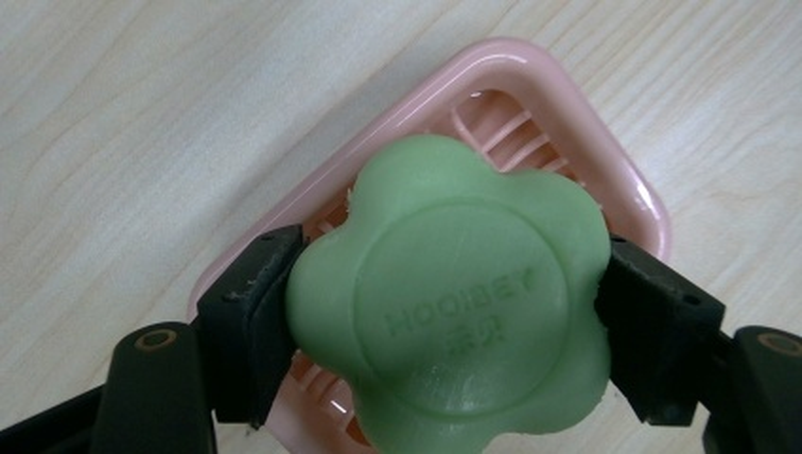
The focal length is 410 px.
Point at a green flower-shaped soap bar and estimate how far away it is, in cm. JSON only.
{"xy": [441, 294], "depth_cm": 7.4}
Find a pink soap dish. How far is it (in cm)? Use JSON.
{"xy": [502, 101], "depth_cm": 12.4}
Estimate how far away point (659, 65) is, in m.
0.14
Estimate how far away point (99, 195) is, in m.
0.13
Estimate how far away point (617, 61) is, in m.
0.14
